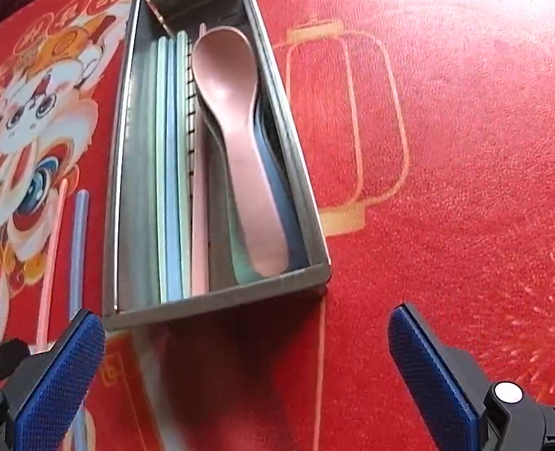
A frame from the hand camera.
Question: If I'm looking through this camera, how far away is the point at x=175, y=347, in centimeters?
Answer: ~18.0 cm

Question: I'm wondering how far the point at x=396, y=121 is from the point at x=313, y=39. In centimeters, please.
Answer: ~8.8 cm

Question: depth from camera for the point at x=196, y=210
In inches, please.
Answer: ~8.0 in

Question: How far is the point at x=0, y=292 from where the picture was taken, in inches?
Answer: ~9.2 in

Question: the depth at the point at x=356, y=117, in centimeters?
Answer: ~20.4 cm

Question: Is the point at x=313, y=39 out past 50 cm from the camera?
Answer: no

